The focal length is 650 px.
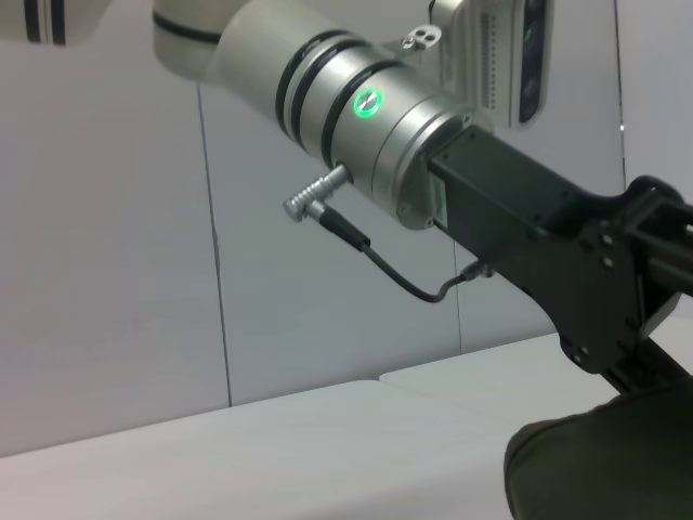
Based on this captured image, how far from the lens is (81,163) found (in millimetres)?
755

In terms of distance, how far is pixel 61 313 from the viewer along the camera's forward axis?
747 millimetres

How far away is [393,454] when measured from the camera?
0.628 m

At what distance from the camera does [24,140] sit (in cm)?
72.6

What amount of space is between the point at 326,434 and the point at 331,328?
9.39 inches

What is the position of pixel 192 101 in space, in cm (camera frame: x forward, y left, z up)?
(81.6, 19.9, 19.9)

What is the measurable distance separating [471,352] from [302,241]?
1.144 ft

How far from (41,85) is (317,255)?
1.283 ft

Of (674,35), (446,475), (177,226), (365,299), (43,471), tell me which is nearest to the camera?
(446,475)

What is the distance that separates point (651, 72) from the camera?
3.732 feet

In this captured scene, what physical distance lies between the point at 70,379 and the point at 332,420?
0.301m

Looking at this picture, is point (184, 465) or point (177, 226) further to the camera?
point (177, 226)

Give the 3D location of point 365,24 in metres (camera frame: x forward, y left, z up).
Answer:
(0.936, -0.018, 0.337)

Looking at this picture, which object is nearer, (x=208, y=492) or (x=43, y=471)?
(x=208, y=492)

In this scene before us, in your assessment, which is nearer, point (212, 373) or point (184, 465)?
point (184, 465)

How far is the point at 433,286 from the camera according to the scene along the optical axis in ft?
3.312

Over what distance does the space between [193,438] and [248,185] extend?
323mm

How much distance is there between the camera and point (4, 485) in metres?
0.625

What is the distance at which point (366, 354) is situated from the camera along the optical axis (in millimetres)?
952

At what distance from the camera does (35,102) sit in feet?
2.399

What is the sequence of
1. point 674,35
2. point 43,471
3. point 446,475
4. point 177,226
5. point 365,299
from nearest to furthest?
point 446,475, point 43,471, point 177,226, point 365,299, point 674,35

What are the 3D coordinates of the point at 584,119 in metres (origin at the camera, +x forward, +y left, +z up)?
(1.154, -0.404, 0.248)

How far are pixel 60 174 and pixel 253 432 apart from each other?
1.187 feet
